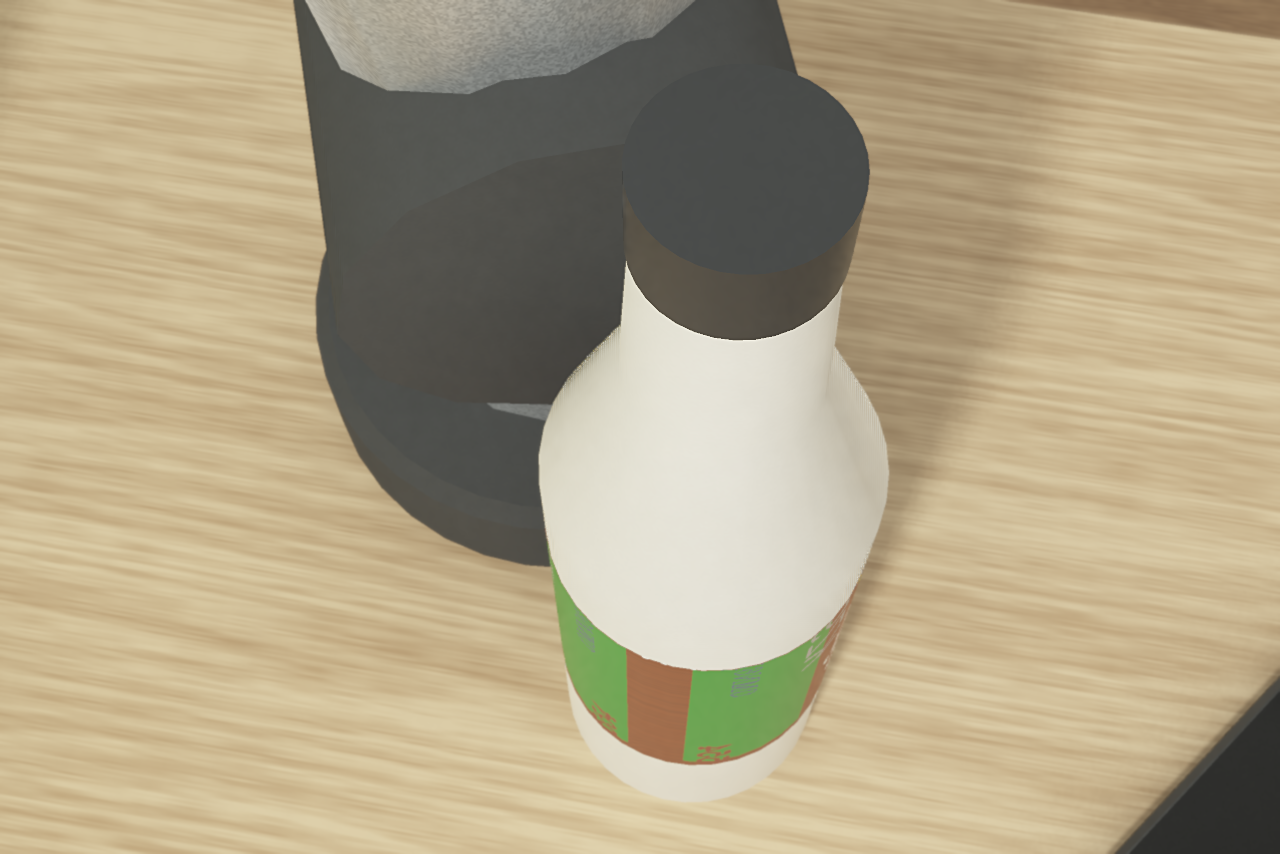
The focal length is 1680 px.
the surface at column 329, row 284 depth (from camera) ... 17 inches
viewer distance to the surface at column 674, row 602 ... 11 inches
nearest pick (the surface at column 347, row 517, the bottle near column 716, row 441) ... the bottle near column 716, row 441
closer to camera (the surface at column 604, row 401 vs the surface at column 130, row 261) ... the surface at column 604, row 401
